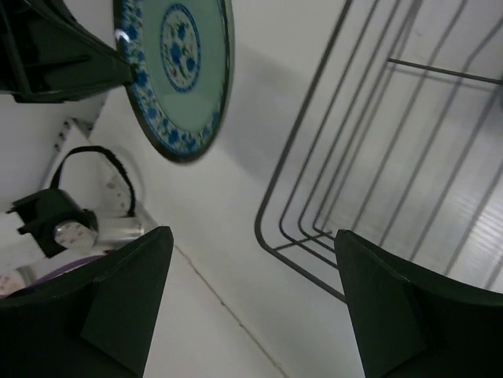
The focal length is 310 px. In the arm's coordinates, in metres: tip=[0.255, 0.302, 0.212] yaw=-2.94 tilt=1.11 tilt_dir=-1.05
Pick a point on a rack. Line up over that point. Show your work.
Rack: pixel (395, 141)
Spot straight below the gripper: (362, 239)
Error right in the image ≈ 0.042 m
Error up in the image ≈ 0.101 m
Image right, in the arm's axes = (cos(yaw), sin(yaw)) = (cos(-2.94), sin(-2.94)) = (-0.980, -0.200)
Image up, in the arm's axes = (-sin(yaw), cos(yaw)) = (0.200, -0.980)
Move = error right * image right + error up * image up = 0.042 * (-0.980, -0.200) + 0.101 * (0.200, -0.980) = (-0.021, -0.107) m
Goal = tip + move = (0.255, 0.302) + (-0.021, -0.107) = (0.234, 0.195) m
Length of the move = sqrt((-0.021)^2 + (-0.107)^2) = 0.109 m
Lined up already (within 0.02 m)? 0.109 >= 0.02, so no
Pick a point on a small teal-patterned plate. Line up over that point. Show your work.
Small teal-patterned plate: pixel (175, 42)
Spot straight below the gripper: (362, 239)
Error right in the image ≈ -0.056 m
Error up in the image ≈ 0.123 m
Image right, in the arm's axes = (cos(yaw), sin(yaw)) = (cos(-2.94), sin(-2.94)) = (-0.980, -0.200)
Image up, in the arm's axes = (-sin(yaw), cos(yaw)) = (0.200, -0.980)
Move = error right * image right + error up * image up = -0.056 * (-0.980, -0.200) + 0.123 * (0.200, -0.980) = (0.079, -0.109) m
Goal = tip + move = (0.255, 0.302) + (0.079, -0.109) = (0.334, 0.193) m
Length of the move = sqrt(0.079^2 + (-0.109)^2) = 0.135 m
Lined up already (within 0.02 m)? 0.135 >= 0.02, so no
